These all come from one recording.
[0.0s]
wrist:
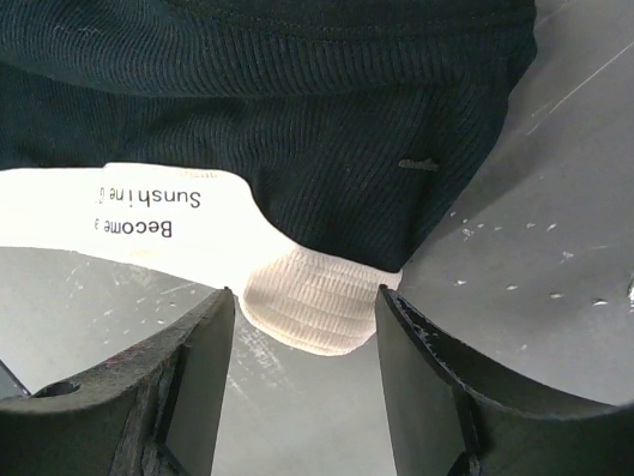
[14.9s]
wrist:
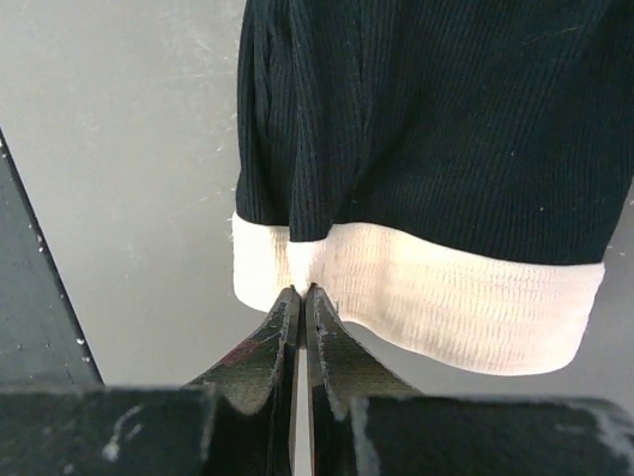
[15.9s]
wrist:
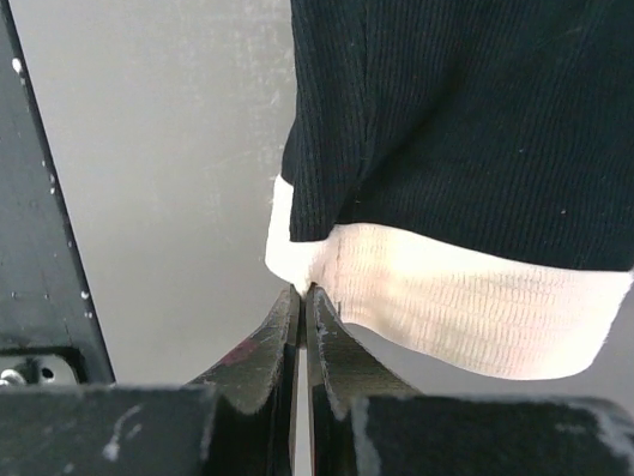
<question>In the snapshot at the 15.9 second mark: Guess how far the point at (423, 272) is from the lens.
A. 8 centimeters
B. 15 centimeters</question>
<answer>B</answer>
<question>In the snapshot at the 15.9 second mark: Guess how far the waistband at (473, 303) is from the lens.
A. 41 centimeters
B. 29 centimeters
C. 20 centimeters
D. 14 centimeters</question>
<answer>D</answer>
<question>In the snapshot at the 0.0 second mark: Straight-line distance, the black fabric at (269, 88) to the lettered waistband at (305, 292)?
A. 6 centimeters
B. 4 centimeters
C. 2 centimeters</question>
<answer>A</answer>
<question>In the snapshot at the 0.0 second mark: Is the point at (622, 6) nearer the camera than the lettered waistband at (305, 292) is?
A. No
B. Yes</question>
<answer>B</answer>
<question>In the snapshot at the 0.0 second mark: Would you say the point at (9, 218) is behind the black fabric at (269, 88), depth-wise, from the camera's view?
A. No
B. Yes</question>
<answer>B</answer>
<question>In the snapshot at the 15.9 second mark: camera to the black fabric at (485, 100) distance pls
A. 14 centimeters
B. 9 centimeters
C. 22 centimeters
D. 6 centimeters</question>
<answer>A</answer>
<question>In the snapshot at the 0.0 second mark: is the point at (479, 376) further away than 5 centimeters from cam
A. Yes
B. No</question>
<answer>A</answer>
